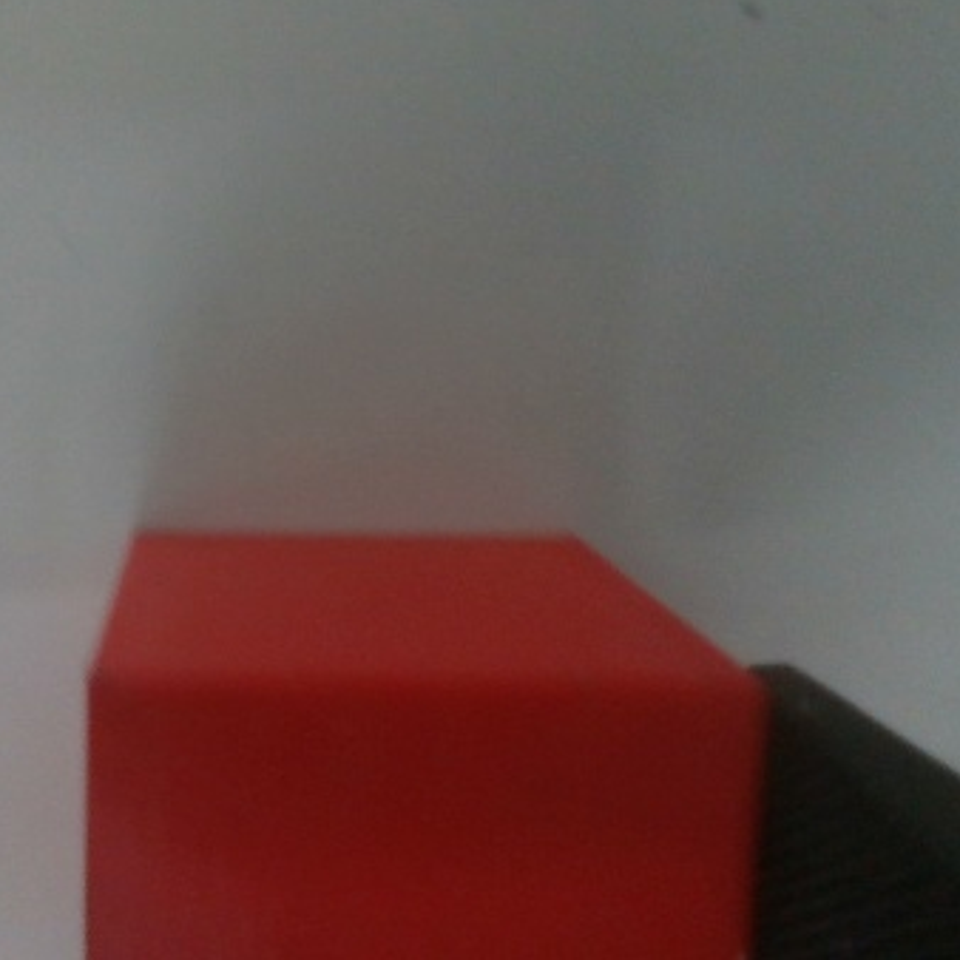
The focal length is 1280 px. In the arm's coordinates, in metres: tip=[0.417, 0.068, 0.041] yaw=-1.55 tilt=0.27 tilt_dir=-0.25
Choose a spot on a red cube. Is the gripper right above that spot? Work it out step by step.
Red cube: pixel (413, 748)
Where the gripper would land: (338, 764)
Gap right in the picture ~ 0.004 m
Gap up in the picture ~ 0.006 m
Picture right, in the arm's axes = (cos(yaw), sin(yaw)) = (cos(-1.55), sin(-1.55)) = (0.021, -1.000)
Picture up, in the arm's axes = (-sin(yaw), cos(yaw)) = (1.000, 0.021)
Move = gap right * picture right + gap up * picture up = 0.004 * (0.021, -1.000) + 0.006 * (1.000, 0.021) = (0.006, -0.004) m
Goal = tip + move = (0.417, 0.068) + (0.006, -0.004) = (0.423, 0.064) m
Length of the move = sqrt(0.006**2 + (-0.004)**2) = 0.007 m
Lined up (within 0.02 m)? 0.007 < 0.02, so yes
